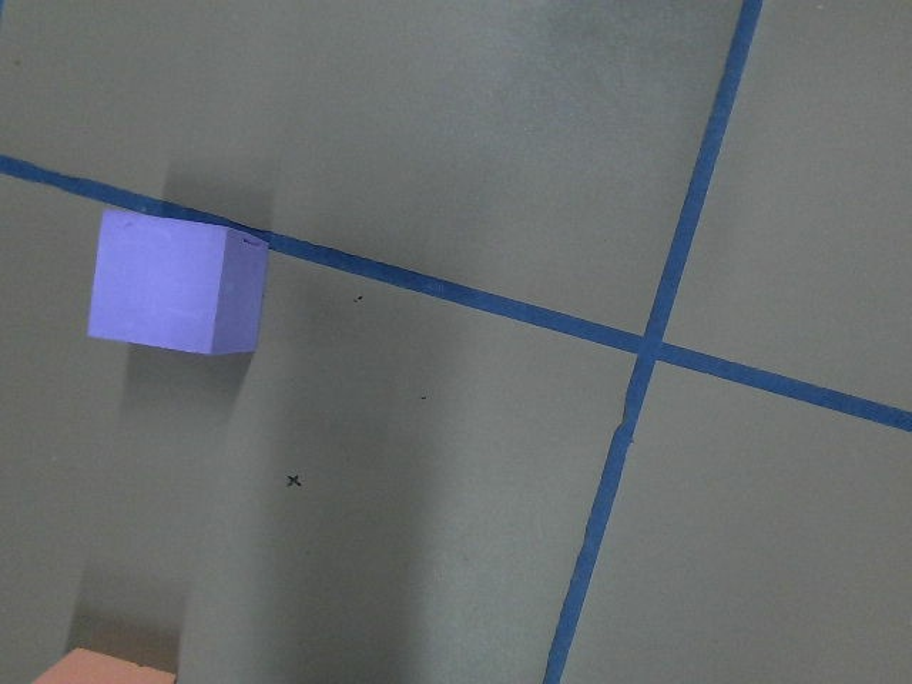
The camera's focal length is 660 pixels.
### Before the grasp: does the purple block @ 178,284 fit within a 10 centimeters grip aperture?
Yep

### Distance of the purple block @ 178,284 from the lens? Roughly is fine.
30 centimeters

